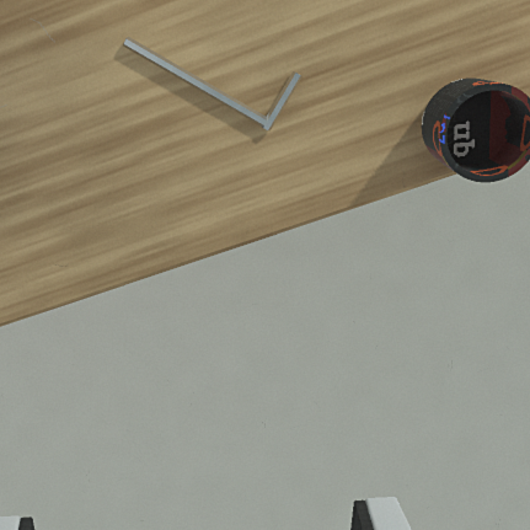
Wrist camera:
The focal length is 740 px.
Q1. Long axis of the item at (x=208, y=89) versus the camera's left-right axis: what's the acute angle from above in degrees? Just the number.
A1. 31

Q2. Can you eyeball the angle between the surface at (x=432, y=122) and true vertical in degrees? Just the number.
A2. 1

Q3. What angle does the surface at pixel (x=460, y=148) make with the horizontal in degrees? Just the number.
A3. 0

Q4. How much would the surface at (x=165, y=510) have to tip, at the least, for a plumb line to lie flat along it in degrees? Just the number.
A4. 90

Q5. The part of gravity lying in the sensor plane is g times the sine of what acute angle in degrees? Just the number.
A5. 19

